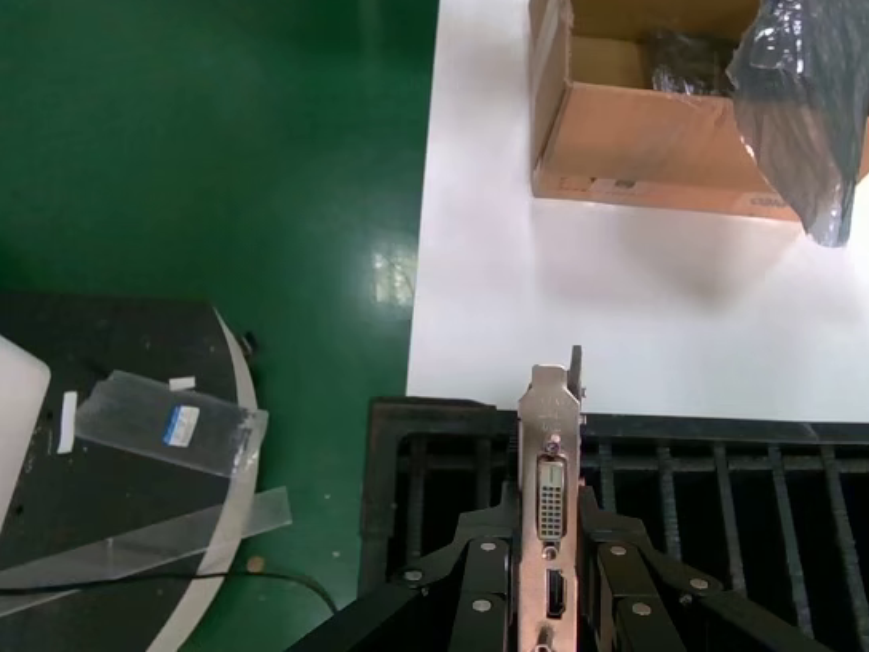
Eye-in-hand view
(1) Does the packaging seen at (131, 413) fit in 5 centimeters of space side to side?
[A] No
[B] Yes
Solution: A
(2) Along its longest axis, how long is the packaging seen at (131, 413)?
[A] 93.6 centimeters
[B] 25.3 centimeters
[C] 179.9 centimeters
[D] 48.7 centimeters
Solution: B
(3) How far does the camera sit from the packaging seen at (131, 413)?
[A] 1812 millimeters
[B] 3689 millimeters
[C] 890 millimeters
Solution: C
